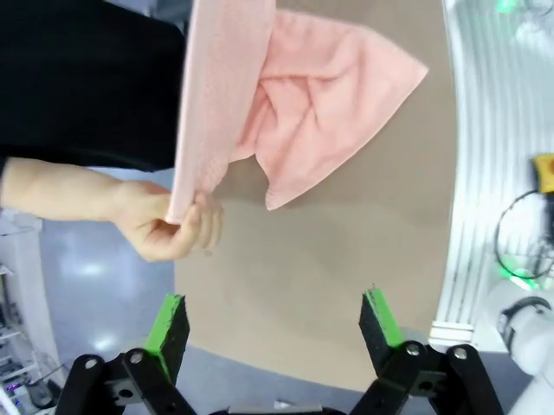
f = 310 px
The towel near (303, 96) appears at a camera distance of 57.2 cm.
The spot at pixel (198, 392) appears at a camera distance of 192.8 cm.
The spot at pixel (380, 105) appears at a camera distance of 53.4 cm.
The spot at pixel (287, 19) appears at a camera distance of 58.6 cm.
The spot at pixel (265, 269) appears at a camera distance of 64.9 cm.
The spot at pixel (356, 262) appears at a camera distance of 57.6 cm.
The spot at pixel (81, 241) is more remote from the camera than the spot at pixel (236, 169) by 161.9 cm.
